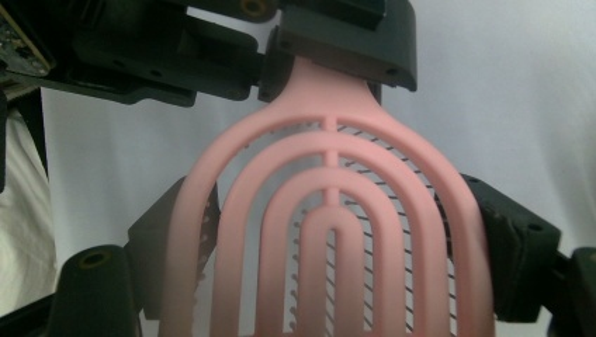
> Depth-wise, which is further back, the spot at (144, 188) or the spot at (248, 135)?
the spot at (144, 188)
> The spot at (366, 159) — depth?
approximately 2.7 in
> Which sits closer to the camera, the spot at (224, 54) or the spot at (228, 240), in this frame?
the spot at (228, 240)
> Tell me how far into the scene the spot at (463, 249) sits, measured from the camera.
approximately 2.6 in
> What's the depth of the spot at (293, 107) in this frame?
approximately 2.8 in
